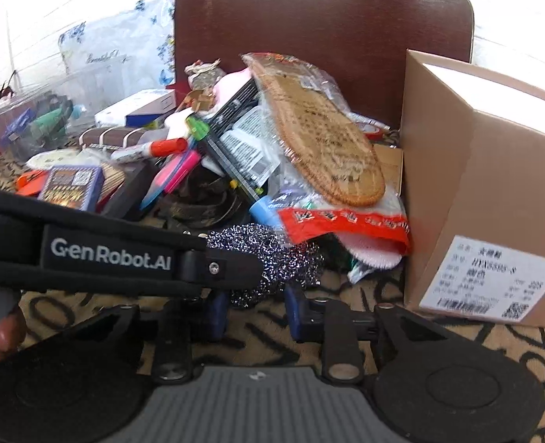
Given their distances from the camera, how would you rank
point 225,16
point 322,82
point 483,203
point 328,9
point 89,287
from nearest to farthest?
point 89,287 < point 483,203 < point 322,82 < point 328,9 < point 225,16

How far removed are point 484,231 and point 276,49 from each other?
39.1 cm

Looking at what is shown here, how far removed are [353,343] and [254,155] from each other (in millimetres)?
193

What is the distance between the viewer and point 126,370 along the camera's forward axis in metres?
0.053

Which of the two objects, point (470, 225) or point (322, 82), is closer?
point (470, 225)

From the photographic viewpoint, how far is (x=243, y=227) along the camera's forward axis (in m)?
0.142

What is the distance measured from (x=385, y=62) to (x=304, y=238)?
32.9 centimetres

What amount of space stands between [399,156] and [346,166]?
3.69 inches

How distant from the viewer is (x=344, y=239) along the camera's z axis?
16.6 cm

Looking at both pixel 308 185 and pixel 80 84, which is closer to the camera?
pixel 308 185

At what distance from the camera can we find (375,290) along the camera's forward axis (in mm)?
174

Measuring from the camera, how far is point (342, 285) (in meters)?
0.179

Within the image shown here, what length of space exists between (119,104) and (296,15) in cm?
29.9

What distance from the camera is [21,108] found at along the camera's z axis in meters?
0.322

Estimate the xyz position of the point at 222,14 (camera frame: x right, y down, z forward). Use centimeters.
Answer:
(-7.7, -33.3, 38.2)

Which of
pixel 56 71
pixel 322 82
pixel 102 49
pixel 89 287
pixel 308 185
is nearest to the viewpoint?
pixel 89 287

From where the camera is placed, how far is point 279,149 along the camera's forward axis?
0.242 m

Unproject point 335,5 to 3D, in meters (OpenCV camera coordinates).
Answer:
(0.090, -0.291, 0.313)

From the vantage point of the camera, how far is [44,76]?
0.676 meters

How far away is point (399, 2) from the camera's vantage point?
27.5 centimetres

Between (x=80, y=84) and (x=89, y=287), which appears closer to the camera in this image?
(x=89, y=287)

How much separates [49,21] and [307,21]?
827 millimetres

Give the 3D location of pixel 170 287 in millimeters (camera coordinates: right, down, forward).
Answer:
(-24, 16, 65)
